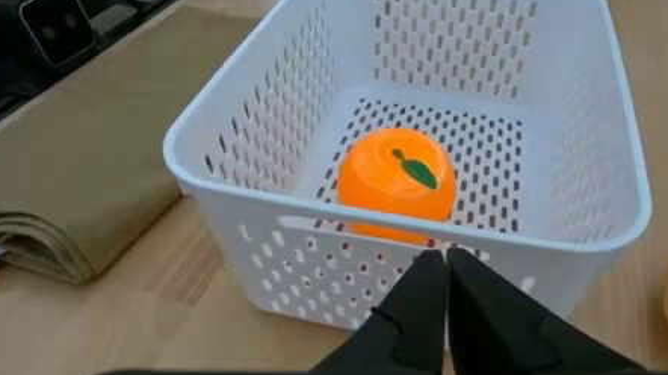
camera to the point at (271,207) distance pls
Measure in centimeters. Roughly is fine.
Roughly 15 centimeters from the viewpoint.

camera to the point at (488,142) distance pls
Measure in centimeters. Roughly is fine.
Roughly 27 centimeters from the viewpoint.

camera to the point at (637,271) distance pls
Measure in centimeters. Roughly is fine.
Roughly 21 centimeters from the viewpoint.

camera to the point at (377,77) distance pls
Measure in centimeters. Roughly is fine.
Roughly 31 centimeters from the viewpoint.

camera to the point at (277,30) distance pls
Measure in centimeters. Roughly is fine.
Roughly 23 centimeters from the viewpoint.

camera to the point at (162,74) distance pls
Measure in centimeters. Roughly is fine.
Roughly 32 centimeters from the viewpoint.

